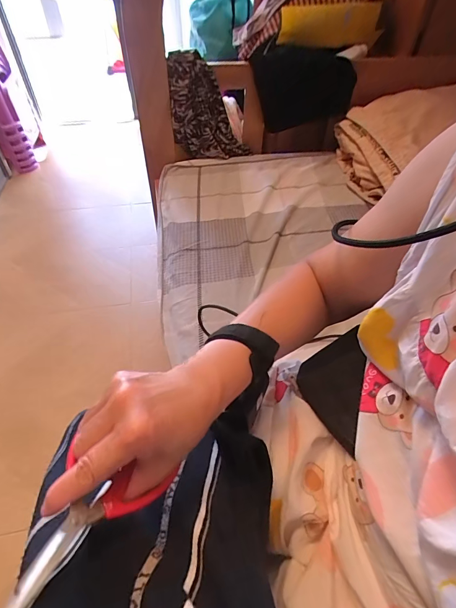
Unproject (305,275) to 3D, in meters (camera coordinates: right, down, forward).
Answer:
(0.084, -0.031, 0.376)

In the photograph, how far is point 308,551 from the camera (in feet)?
1.085

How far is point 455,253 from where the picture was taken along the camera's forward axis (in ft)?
0.734

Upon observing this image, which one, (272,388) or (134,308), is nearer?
(272,388)

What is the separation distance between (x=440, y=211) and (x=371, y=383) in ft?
0.497

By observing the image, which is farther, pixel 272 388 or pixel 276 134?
pixel 276 134

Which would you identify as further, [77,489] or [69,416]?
[69,416]

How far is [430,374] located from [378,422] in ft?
0.253

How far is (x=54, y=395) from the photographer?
102.6cm

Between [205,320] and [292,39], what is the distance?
934 millimetres

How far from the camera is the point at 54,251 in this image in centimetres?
149.4

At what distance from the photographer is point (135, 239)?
5.244ft

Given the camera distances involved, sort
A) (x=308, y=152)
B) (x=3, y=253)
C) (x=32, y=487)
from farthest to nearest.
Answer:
(x=3, y=253)
(x=308, y=152)
(x=32, y=487)

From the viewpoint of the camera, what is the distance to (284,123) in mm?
1179

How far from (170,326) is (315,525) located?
0.403 metres

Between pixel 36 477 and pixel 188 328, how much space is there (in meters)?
0.584

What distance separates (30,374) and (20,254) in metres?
0.644

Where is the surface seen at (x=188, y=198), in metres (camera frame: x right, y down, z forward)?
(-0.106, -0.283, 0.922)

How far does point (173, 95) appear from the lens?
0.950 meters

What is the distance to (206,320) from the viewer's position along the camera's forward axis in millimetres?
616

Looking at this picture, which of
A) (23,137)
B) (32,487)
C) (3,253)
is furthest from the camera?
(23,137)

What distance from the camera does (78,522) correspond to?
0.215 m

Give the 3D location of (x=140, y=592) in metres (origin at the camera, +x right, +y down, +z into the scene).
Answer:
(-0.047, 0.156, 0.191)
